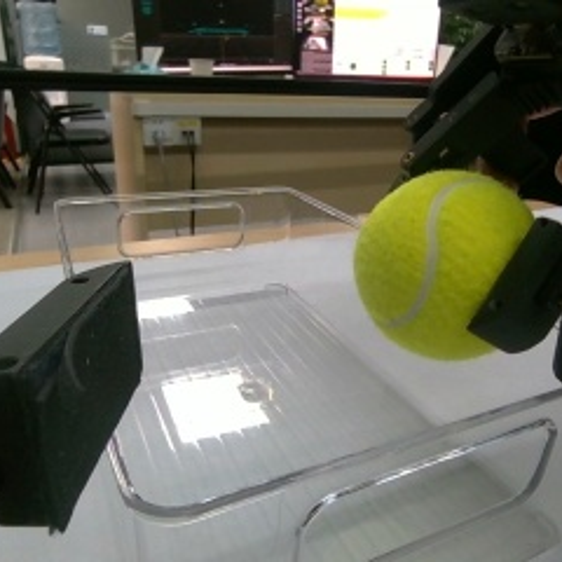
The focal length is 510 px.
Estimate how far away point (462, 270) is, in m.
0.154
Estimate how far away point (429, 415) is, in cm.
26.6
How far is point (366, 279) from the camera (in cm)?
17.5
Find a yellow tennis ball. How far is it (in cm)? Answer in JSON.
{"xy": [436, 279], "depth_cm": 15.7}
